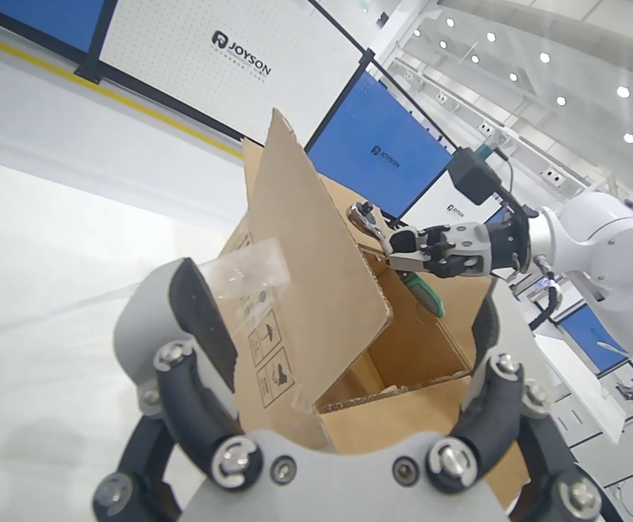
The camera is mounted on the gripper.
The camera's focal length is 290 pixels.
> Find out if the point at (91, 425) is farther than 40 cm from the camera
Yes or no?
No
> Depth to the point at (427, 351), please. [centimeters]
It's roughly 45.0 cm from the lens.
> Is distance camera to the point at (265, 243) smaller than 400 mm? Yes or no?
Yes
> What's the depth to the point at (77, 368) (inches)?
That's 11.2 in.
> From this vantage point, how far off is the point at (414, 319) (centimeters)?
It's roughly 47.6 cm from the lens.
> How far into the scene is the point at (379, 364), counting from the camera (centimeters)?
Its depth is about 50.6 cm.
